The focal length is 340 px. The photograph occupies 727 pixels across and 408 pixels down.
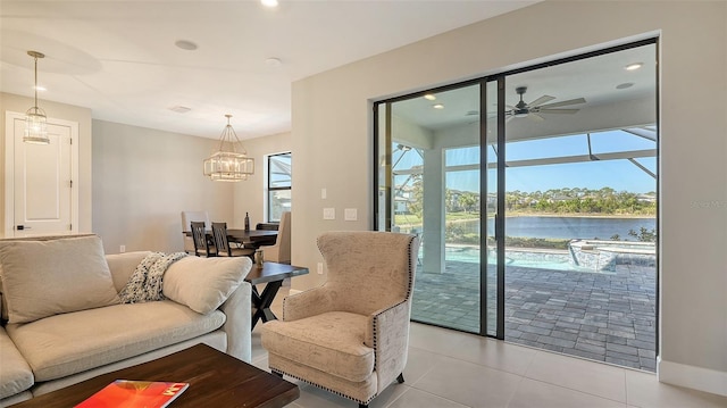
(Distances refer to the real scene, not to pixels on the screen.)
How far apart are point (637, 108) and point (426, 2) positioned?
3.05 metres

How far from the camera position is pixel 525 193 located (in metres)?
4.10

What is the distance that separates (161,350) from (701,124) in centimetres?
348

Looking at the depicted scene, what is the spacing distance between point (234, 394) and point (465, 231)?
2469 mm

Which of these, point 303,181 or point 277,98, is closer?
point 303,181

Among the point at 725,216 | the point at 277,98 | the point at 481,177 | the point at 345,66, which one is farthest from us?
the point at 277,98

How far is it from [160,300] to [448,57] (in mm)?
3014

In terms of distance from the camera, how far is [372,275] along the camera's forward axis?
2.30 meters

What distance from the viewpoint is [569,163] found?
425 centimetres

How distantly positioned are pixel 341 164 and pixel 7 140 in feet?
14.5

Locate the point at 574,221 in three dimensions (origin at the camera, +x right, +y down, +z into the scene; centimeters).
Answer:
(265, 21, 427)

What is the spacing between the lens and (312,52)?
11.3 ft

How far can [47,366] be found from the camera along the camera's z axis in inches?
58.7

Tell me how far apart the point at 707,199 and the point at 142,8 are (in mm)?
4170

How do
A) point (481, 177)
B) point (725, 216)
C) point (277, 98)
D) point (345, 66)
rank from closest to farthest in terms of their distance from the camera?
point (725, 216) → point (481, 177) → point (345, 66) → point (277, 98)

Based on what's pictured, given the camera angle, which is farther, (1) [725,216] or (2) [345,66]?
(2) [345,66]

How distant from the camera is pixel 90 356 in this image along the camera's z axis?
1.61 m

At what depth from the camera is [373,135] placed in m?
3.67

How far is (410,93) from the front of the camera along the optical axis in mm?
3434

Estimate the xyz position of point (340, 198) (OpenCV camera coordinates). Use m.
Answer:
(-0.26, -0.06, 3.78)

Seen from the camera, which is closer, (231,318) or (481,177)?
(231,318)

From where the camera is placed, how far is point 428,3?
2650 millimetres

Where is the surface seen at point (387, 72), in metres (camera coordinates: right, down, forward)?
(0.25, -1.34, 3.44)
